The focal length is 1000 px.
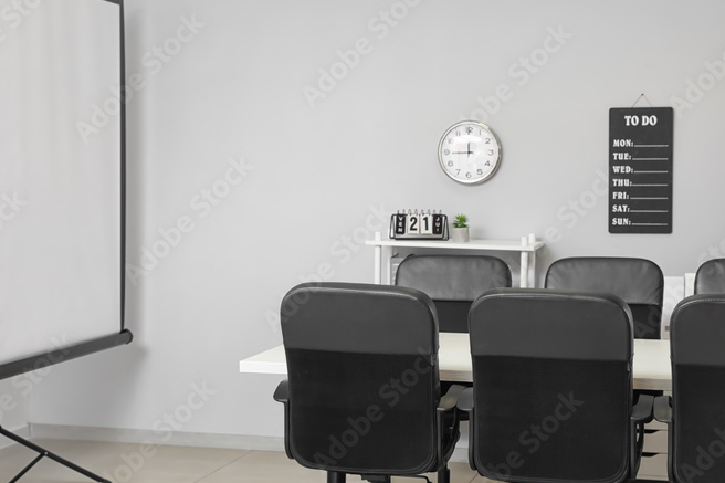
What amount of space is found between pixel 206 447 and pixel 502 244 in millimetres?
1974

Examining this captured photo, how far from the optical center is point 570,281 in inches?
170

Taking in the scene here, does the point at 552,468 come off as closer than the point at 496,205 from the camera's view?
Yes

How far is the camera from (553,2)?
490 cm

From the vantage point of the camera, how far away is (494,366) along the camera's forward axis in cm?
288

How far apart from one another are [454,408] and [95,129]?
2.65 metres

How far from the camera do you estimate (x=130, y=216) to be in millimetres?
5509

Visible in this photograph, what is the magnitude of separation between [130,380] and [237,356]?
0.61 metres

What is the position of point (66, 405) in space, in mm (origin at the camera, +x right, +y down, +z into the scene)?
(-1613, 896, 5600)

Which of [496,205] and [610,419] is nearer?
[610,419]

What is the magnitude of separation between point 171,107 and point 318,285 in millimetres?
2767

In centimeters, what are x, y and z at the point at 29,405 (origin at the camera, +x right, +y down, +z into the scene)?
(-183, 90, 564)

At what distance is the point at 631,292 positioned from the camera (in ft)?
14.0

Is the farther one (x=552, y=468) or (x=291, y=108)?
(x=291, y=108)

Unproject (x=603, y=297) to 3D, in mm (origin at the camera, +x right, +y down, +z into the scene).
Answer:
(663, 155, 2718)

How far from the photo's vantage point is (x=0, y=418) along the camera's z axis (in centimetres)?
542

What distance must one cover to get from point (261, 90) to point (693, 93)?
7.18 ft

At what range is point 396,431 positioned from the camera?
3009mm

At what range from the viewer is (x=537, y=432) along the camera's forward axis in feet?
9.51

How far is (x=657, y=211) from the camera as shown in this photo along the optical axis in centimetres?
481

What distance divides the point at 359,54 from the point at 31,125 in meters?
1.64
